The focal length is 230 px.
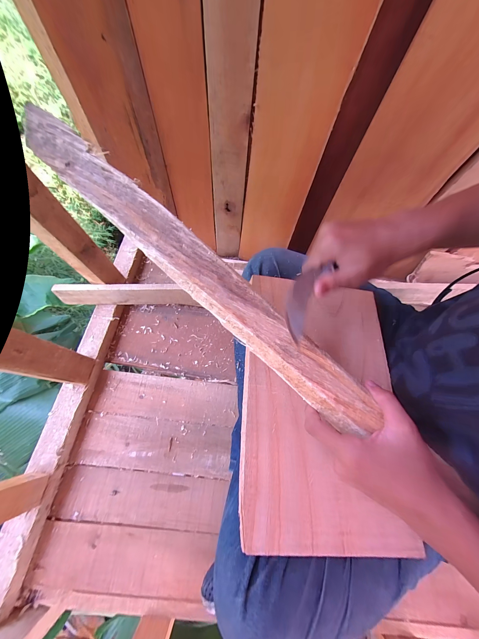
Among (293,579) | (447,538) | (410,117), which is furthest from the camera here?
(410,117)

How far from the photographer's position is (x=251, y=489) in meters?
0.237

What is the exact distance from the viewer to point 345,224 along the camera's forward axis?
25.1 cm

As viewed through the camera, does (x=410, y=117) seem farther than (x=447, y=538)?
Yes

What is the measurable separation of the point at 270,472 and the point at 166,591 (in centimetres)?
34.9

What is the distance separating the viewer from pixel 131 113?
333 millimetres

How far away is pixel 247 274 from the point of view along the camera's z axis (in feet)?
1.308

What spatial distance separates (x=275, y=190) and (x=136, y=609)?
2.548 feet

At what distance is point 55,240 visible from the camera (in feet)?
1.169

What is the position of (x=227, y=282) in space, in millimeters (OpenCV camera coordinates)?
(-13, -40, 242)

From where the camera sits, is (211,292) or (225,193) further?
(225,193)

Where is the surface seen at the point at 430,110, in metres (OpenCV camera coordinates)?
(0.260, -0.284, 0.307)

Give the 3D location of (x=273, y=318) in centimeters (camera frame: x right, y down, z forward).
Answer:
(3.6, -0.1, 23.8)

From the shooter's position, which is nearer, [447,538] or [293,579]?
[447,538]

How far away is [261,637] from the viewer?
8.04 inches

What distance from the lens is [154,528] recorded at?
0.405m

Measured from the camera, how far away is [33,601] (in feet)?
1.199

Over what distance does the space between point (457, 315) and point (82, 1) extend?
1.749 feet

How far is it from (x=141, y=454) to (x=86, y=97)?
597 mm

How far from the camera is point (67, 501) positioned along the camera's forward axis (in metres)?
0.410

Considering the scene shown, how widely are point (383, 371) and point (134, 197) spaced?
1.278 feet

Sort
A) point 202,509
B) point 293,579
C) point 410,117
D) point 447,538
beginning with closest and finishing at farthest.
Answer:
point 447,538 → point 293,579 → point 410,117 → point 202,509

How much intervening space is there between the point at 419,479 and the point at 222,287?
9.99 inches
